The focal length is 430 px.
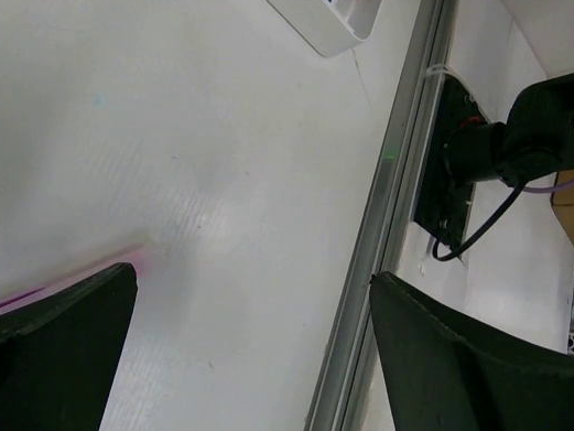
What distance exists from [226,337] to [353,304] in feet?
0.471

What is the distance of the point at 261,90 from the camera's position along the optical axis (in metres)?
0.354

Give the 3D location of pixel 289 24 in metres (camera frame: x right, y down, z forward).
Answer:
(0.002, -0.165, 0.379)

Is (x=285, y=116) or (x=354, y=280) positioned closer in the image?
(x=285, y=116)

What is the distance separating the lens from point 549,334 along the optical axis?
0.707 m

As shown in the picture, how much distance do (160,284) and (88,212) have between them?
66 millimetres

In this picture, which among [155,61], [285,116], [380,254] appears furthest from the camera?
[380,254]

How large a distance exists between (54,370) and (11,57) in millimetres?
216

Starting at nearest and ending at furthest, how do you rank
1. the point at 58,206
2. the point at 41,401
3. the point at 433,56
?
the point at 41,401, the point at 58,206, the point at 433,56

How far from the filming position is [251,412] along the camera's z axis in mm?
325

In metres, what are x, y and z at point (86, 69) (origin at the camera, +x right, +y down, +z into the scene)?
(-0.124, -0.090, 0.264)

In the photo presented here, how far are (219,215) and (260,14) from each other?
17.2 cm

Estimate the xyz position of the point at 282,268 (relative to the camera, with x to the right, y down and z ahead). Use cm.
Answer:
(-0.4, 4.3, 35.5)

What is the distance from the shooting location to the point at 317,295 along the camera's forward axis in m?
0.379

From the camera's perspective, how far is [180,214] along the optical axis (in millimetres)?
298

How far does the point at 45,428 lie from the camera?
0.089m

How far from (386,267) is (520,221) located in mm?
326

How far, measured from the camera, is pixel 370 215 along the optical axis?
1.432 ft

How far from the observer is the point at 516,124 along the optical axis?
1.403 feet

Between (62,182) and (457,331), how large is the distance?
235 millimetres

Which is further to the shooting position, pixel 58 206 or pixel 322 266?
pixel 322 266

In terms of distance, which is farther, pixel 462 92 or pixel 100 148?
pixel 462 92

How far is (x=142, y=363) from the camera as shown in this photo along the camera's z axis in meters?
0.273
